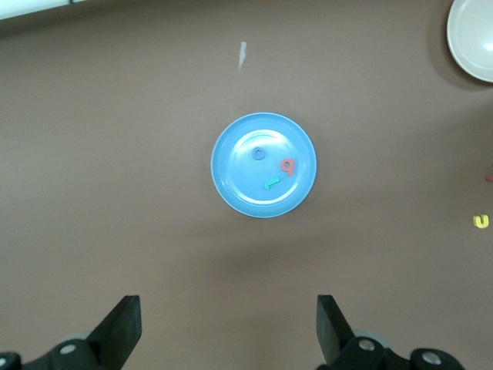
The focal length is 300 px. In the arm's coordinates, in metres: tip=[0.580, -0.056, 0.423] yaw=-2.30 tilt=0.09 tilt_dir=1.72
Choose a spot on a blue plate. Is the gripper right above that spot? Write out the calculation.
Blue plate: at (264, 158)
Where the gripper would land: (256, 185)
Error right in the image ≈ 0.016 m
Error up in the image ≈ 0.051 m
Image right, in the arm's axes = (cos(yaw), sin(yaw)) = (cos(-2.30), sin(-2.30)) = (-0.666, -0.746)
Image up, in the arm's axes = (-sin(yaw), cos(yaw)) = (0.746, -0.666)
Move = error right · image right + error up · image up = 0.016 · (-0.666, -0.746) + 0.051 · (0.746, -0.666) = (0.027, -0.046) m
Target = tip + move = (0.580, -0.056) + (0.027, -0.046) = (0.607, -0.102) m
Distance to move = √(0.027² + (-0.046)²) = 0.053 m
Lined up (within 0.02 m)? 0.053 ≥ 0.02, so no
